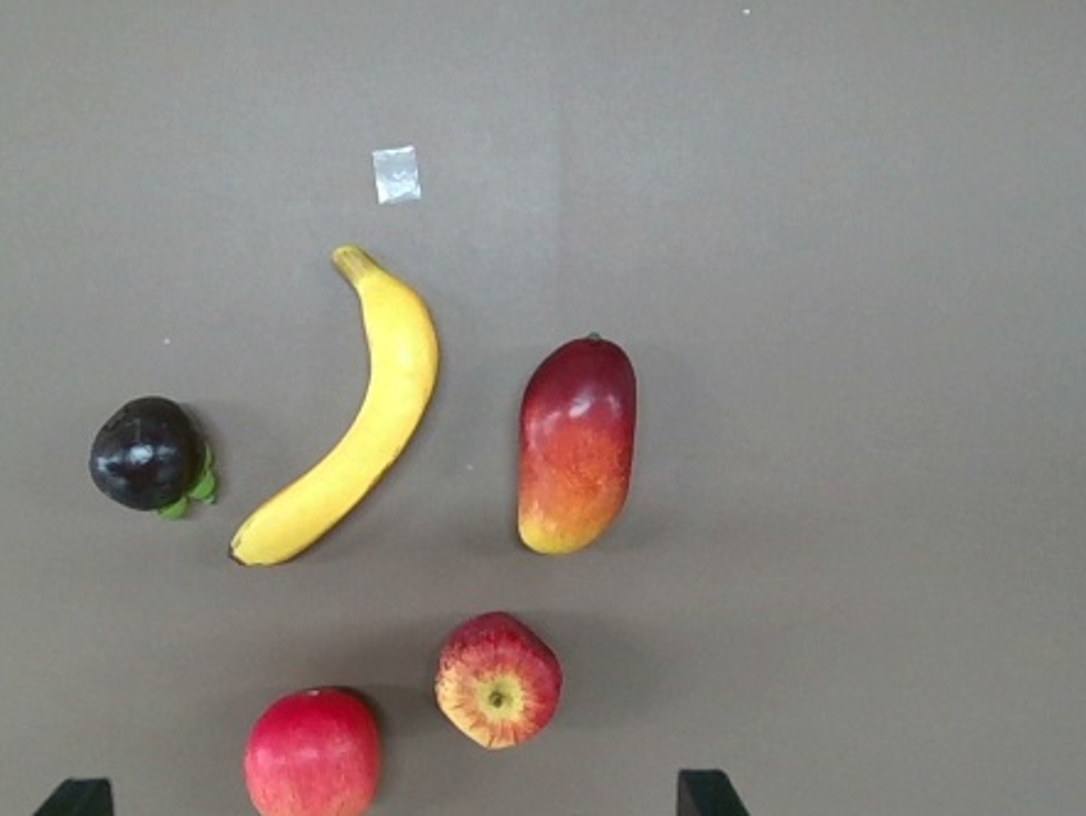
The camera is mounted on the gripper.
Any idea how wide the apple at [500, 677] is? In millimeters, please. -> 70 mm
